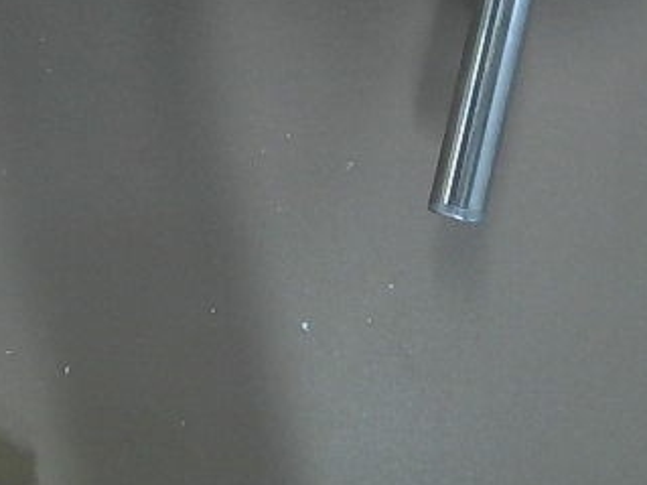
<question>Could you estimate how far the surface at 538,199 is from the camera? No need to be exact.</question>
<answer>~0.37m</answer>
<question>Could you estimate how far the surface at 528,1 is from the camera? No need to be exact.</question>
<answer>~0.31m</answer>
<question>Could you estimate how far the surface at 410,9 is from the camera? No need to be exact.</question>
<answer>~0.35m</answer>
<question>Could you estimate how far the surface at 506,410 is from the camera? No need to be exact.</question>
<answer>~0.38m</answer>
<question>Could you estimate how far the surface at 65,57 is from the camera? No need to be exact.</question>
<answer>~0.36m</answer>
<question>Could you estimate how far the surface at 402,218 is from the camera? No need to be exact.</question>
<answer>~0.37m</answer>
